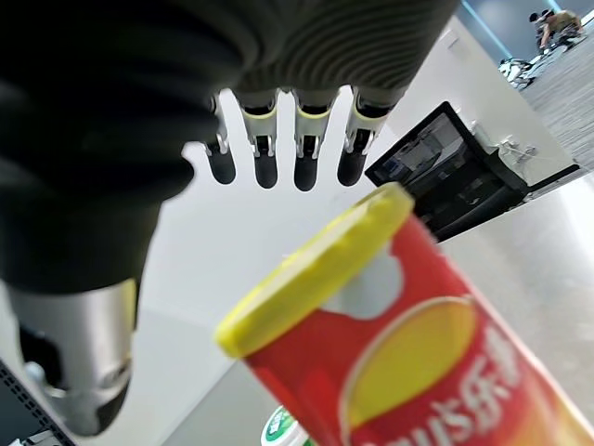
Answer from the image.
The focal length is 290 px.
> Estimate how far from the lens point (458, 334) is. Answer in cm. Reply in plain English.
The camera sees point (458, 334) at a depth of 7.3 cm.
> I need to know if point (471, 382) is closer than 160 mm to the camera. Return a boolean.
True
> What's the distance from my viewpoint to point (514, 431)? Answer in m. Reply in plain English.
Looking through the camera, point (514, 431) is about 0.074 m away.
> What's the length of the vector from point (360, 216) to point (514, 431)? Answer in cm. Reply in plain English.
Point (360, 216) and point (514, 431) are 6.8 cm apart.
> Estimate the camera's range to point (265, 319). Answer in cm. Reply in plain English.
The distance from the camera to point (265, 319) is 7.5 cm.
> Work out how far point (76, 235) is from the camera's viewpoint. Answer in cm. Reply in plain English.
Relative to the camera, point (76, 235) sits at a depth of 5.0 cm.
